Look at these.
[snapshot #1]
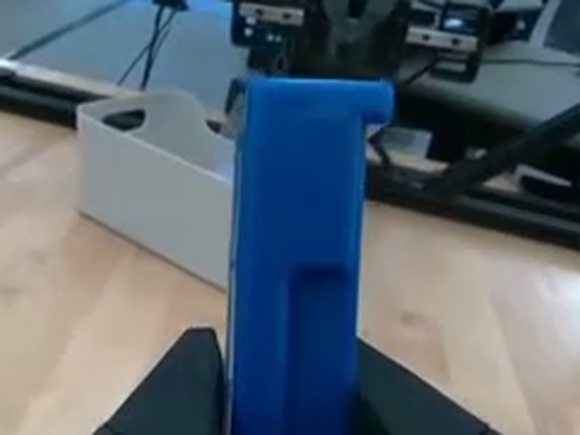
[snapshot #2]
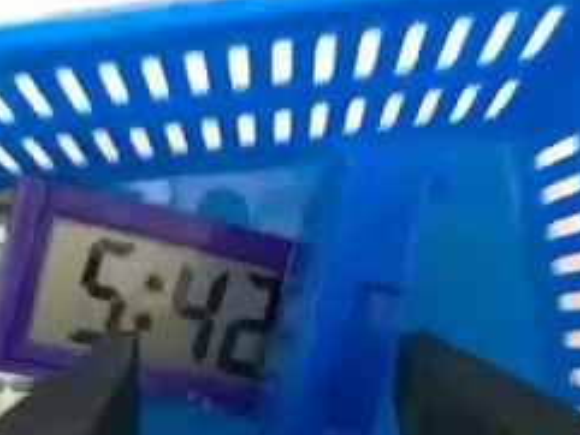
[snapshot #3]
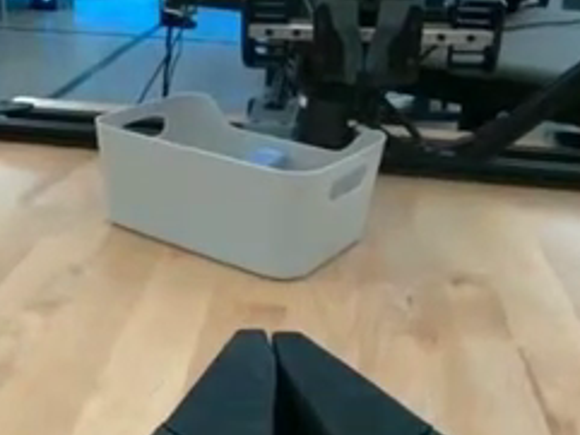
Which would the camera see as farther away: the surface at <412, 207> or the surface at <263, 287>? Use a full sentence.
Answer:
Of the surface at <412, 207> and the surface at <263, 287>, the one with the larger depth is the surface at <412, 207>.
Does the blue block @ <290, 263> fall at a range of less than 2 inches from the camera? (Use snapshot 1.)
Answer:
no
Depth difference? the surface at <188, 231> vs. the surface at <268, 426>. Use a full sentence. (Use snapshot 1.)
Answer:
The depth of the surface at <188, 231> minus the depth of the surface at <268, 426> comes out to 18.5 inches.
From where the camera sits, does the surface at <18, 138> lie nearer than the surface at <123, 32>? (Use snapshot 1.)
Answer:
yes
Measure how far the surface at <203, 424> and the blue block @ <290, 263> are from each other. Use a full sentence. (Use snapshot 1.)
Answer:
The distance separating the surface at <203, 424> and the blue block @ <290, 263> is roughly 0.8 inches.
